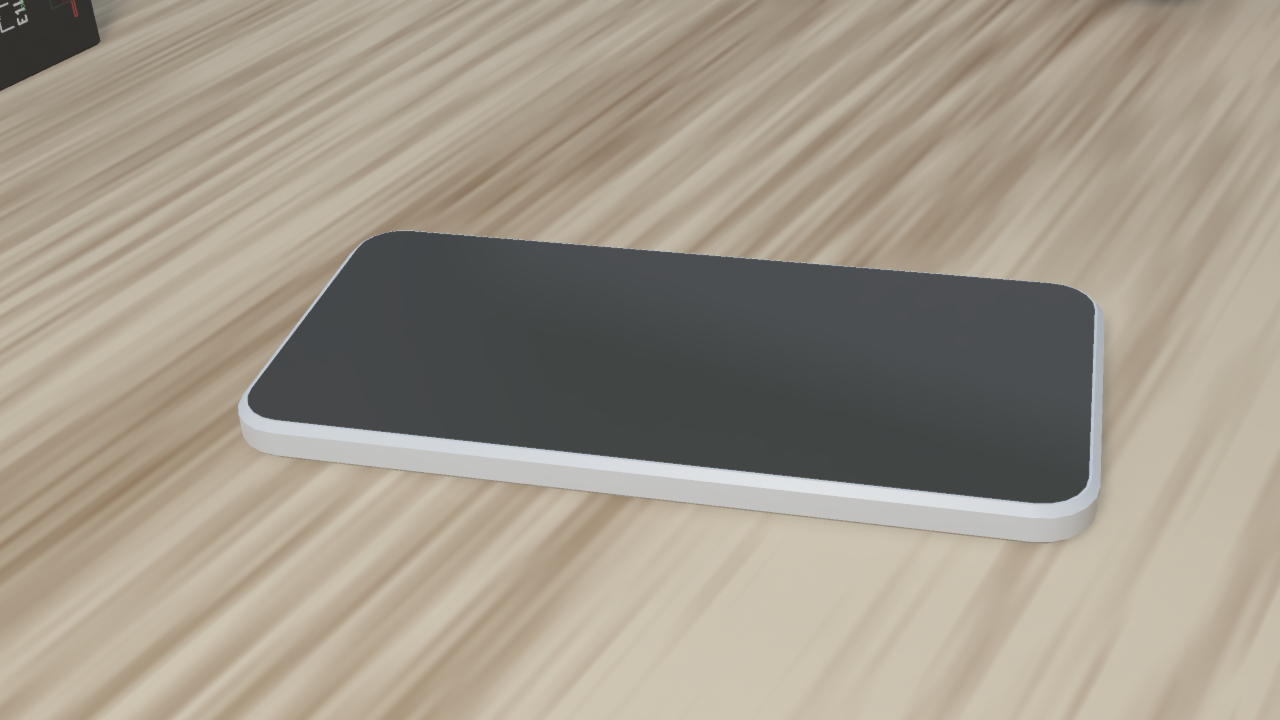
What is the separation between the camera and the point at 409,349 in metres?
0.33

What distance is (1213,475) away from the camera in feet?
0.97

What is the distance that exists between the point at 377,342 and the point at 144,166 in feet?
0.40

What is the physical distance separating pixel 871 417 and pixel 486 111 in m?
0.17

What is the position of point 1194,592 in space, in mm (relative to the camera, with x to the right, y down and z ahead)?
(89, 37, 271)

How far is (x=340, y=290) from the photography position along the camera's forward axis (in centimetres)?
34.6

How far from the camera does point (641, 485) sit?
0.964 feet

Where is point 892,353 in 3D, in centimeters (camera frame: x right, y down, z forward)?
(4.7, -0.1, 31.8)

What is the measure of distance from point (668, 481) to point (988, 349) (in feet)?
0.23

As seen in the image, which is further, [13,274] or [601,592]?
[13,274]

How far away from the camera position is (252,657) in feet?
0.88

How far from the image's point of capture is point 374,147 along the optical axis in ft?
1.38

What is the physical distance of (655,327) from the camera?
0.33m

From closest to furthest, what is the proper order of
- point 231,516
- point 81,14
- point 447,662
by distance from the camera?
point 447,662 < point 231,516 < point 81,14

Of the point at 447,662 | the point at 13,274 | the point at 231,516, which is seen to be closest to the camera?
the point at 447,662

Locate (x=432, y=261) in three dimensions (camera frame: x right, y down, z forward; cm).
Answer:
(-4.3, -2.1, 35.4)

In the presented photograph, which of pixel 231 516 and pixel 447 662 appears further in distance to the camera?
pixel 231 516

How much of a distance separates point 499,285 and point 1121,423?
0.12m

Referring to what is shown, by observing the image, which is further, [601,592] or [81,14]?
[81,14]

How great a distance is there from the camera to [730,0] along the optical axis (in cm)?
49.2

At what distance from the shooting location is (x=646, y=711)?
0.833ft

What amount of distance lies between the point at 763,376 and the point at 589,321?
0.04 m

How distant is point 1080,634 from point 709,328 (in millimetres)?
98
